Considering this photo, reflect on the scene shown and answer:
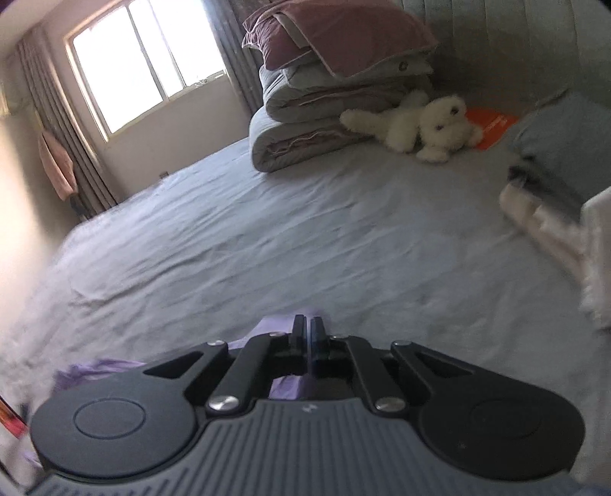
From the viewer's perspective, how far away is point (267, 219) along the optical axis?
53.9cm

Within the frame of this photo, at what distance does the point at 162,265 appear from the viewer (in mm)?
555

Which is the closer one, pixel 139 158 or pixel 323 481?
pixel 323 481

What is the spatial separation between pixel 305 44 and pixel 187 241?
50.0 centimetres

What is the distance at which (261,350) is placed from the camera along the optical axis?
81 millimetres

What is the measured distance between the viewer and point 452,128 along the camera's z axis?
0.466m

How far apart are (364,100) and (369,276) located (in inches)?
21.61

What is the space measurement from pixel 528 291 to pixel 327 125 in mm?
633

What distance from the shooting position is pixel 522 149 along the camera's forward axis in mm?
237

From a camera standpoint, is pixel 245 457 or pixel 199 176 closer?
pixel 245 457

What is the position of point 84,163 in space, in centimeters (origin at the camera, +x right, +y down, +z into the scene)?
(-194.6, -78.0, 181.3)

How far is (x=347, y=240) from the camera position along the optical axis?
0.406m

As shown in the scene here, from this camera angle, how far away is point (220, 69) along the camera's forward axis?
2024 millimetres

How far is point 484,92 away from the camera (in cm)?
54.2

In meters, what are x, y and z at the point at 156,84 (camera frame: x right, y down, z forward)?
(-1.319, -1.477, 1.894)

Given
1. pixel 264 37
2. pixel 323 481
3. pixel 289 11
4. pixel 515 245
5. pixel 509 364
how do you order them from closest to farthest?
pixel 323 481 → pixel 509 364 → pixel 515 245 → pixel 289 11 → pixel 264 37

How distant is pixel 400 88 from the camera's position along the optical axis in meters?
0.664

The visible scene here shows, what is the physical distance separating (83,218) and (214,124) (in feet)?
4.847

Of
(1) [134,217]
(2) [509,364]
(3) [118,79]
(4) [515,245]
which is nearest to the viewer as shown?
(2) [509,364]

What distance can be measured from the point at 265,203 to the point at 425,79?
59.3 cm

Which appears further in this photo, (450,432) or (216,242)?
(216,242)

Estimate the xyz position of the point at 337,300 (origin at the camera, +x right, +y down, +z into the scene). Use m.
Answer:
(0.034, 0.054, 0.322)

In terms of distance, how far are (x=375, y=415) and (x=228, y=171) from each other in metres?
0.999
